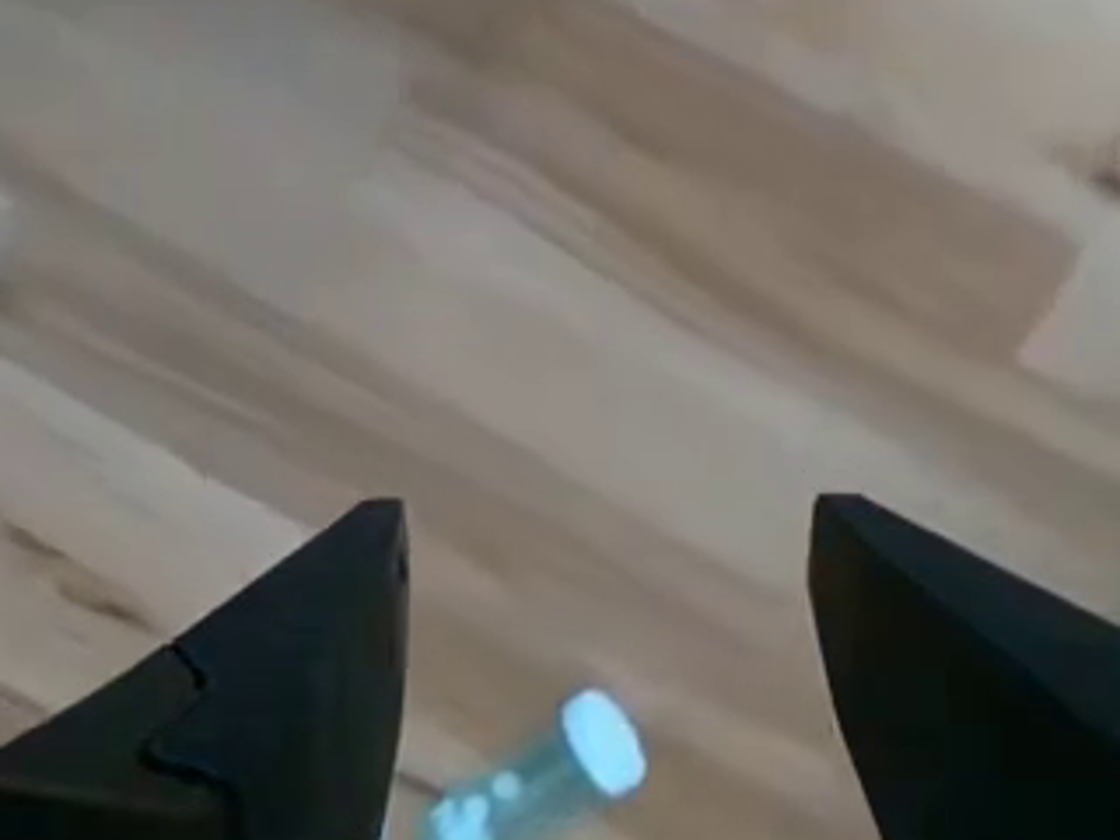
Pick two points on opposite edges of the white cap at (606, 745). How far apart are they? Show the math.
Real size ~ 3.0 cm
Endpoints: (581, 695), (628, 789)
Size in pixels = sqrt((628 - 581)**2 + (789 - 695)**2) = 105 px
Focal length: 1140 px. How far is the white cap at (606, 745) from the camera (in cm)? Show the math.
Depth = focal length * real size / size in pixels = 1140 * 3.0 / 105 = 32.6 cm
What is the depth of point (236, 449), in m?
0.320
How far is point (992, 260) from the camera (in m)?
0.285
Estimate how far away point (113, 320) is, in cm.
31.9
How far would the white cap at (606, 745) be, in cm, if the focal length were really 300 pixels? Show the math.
Depth = focal length * real size / size in pixels = 300 * 3.0 / 105 = 8.6 cm
